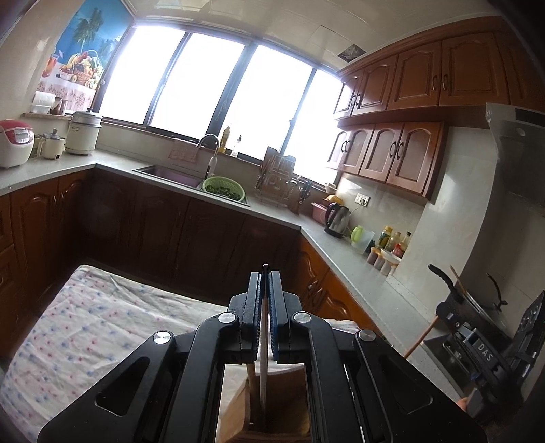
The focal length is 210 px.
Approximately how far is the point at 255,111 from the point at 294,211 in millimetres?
1000

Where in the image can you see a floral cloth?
[85, 327]

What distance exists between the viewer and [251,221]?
127.3 cm

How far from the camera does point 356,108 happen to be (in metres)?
1.338

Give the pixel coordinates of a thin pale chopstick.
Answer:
[263,358]

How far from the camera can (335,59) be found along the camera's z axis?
1.477 metres

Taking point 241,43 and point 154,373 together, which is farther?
point 241,43

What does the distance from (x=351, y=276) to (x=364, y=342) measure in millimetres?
845

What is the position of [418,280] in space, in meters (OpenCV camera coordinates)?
(0.665, 0.261, 0.758)

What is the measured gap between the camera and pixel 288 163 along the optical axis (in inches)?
65.47

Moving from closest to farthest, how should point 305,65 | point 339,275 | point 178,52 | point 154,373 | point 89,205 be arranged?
point 154,373
point 339,275
point 89,205
point 178,52
point 305,65

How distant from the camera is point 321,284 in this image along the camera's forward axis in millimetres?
960

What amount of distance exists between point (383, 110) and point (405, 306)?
1.088m

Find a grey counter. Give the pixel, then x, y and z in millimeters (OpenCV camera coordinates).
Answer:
[358,273], at (401, 238, 905)

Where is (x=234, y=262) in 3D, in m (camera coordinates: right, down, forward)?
(-0.249, 0.269, 1.344)

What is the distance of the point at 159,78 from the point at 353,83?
1.770 m

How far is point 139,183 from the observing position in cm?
105.9

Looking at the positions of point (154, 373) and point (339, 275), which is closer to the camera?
point (154, 373)

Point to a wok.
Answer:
(477, 300)

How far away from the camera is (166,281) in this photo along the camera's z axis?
1.303 m

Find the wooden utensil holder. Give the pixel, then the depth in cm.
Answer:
(283, 399), 18.1 cm

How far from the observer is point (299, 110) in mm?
1829
